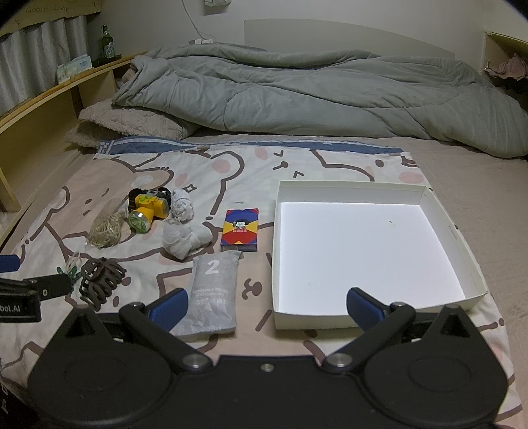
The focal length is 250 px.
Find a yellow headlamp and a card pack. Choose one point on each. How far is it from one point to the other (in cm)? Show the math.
Yellow headlamp: at (147, 211), depth ≈ 44.6 cm
Card pack: at (240, 230), depth ≈ 41.4 cm
Offset across the image ≈ 19.9 cm
Depth offset = 44.6 − 41.4 = 3.2 cm
Straight-line distance = √(offset across the image² + depth offset²) = √(19.9² + 3.2²) = 20.2 cm
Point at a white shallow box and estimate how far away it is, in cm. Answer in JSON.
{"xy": [373, 250], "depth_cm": 38.5}
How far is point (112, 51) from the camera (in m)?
0.870
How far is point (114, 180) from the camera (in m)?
0.572
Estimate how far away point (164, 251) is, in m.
0.396
